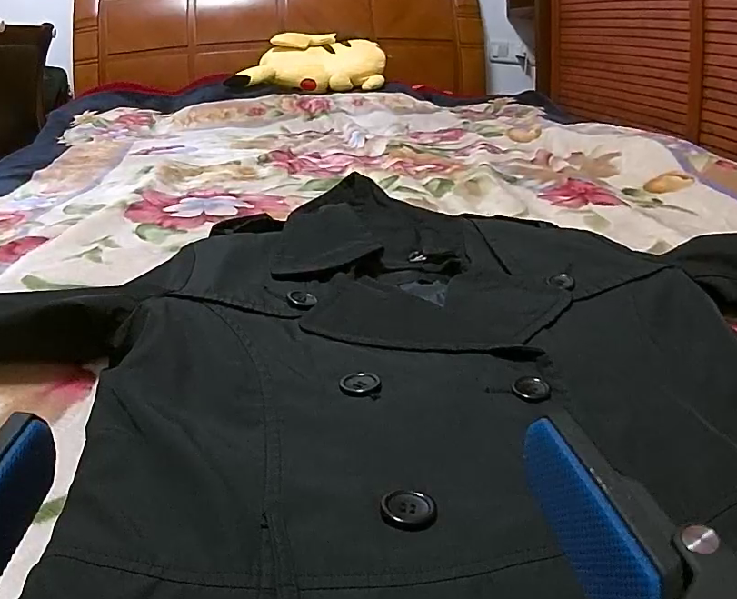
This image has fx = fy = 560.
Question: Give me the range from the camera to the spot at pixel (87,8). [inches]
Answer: The camera is 59.9 in from the spot at pixel (87,8).

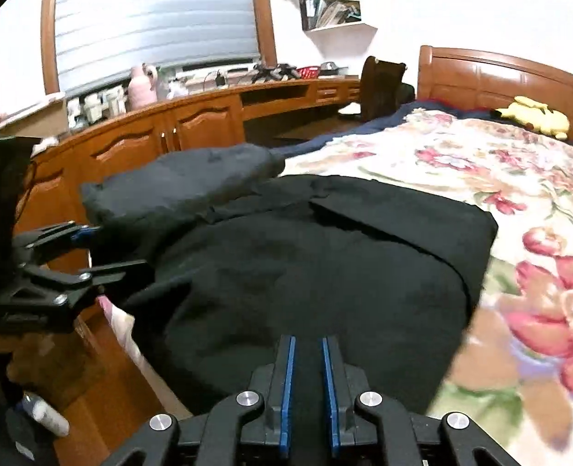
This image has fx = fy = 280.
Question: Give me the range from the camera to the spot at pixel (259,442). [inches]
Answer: The camera is 2.3 in from the spot at pixel (259,442).

